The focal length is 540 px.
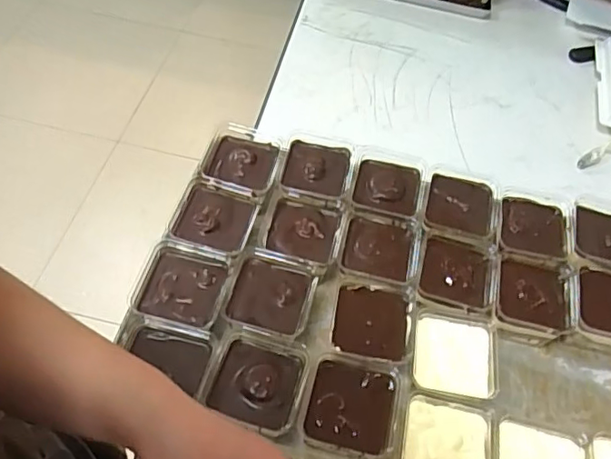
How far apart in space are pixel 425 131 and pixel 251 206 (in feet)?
1.113

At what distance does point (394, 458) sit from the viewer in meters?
0.574

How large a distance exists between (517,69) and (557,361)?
1.768 feet

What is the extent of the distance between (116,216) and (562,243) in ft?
4.832

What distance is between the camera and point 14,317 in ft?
1.109

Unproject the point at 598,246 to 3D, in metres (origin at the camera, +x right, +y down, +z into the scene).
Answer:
(0.373, 0.022, 0.680)

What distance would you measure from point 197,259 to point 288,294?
0.362 ft

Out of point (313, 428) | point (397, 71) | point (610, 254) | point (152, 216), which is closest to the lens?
point (313, 428)

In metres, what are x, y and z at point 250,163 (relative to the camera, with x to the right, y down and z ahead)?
(-0.072, -0.086, 0.704)

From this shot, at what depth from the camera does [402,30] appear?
0.992 m

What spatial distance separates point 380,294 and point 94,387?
0.355m

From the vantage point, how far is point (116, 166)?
1.913 m

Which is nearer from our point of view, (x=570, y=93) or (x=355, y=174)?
(x=355, y=174)

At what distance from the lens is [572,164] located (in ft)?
2.724

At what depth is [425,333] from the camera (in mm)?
598

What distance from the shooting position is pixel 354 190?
2.336 ft

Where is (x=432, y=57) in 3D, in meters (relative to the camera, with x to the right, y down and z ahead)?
(0.230, -0.311, 0.965)

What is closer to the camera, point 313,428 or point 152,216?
point 313,428

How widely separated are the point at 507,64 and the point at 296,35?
38.5 cm

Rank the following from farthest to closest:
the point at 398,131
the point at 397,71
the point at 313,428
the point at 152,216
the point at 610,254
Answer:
1. the point at 152,216
2. the point at 397,71
3. the point at 398,131
4. the point at 610,254
5. the point at 313,428

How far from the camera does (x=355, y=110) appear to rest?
87.3 centimetres

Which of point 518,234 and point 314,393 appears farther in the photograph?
point 518,234

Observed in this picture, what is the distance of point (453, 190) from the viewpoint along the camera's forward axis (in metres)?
0.695
